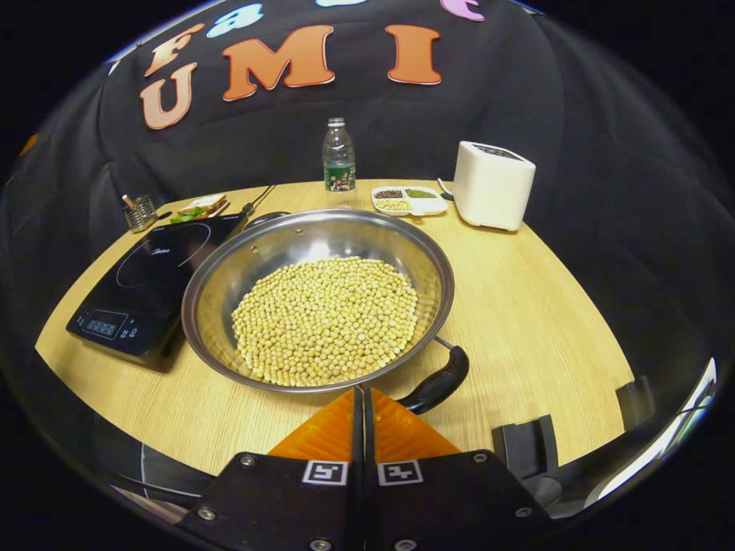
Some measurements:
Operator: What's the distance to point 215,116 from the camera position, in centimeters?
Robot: 55.4
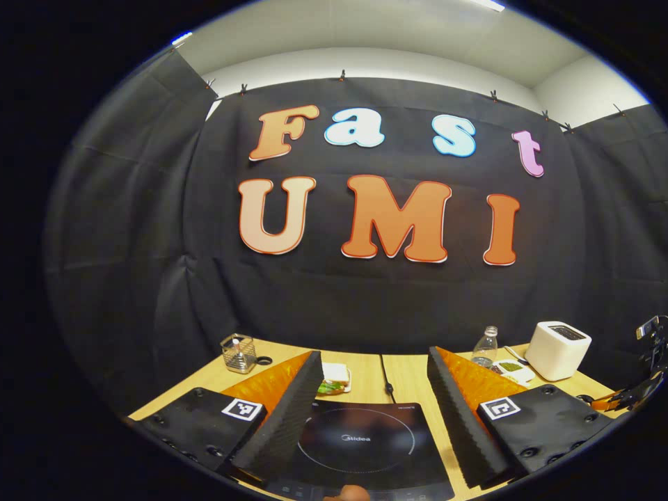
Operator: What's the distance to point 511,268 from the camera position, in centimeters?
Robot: 62.4
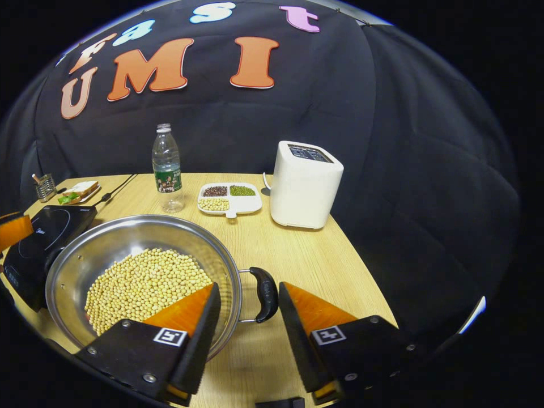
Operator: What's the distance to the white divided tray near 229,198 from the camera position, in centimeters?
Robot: 43.7
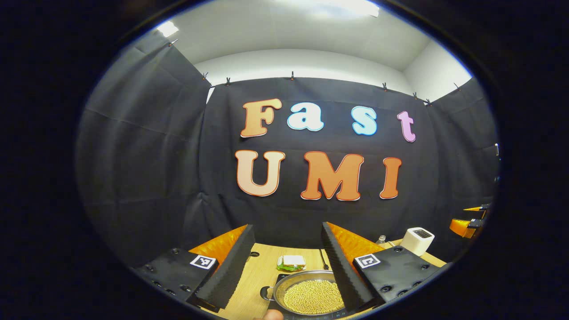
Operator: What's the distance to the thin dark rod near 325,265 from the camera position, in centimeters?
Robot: 50.5
